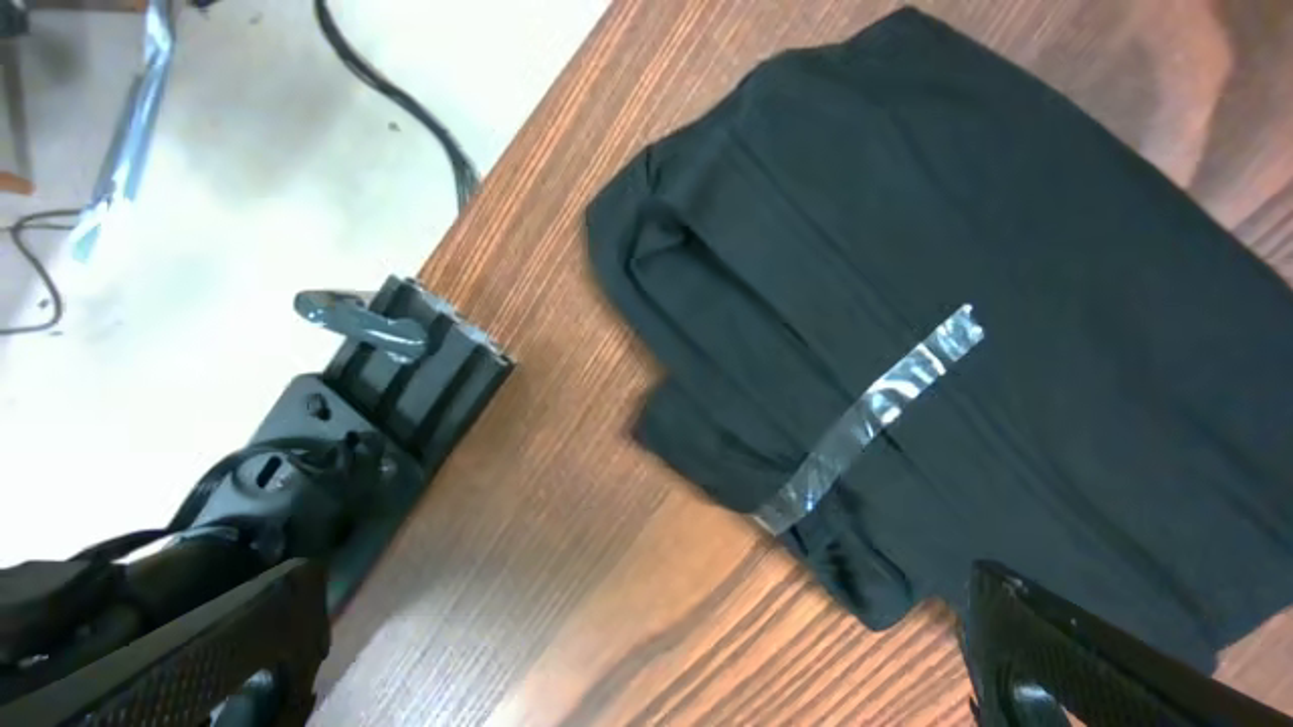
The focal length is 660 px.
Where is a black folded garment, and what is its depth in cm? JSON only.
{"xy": [1011, 263], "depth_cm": 22.1}
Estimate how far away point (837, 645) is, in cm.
26.5
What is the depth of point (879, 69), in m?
0.225
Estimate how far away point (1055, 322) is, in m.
0.220
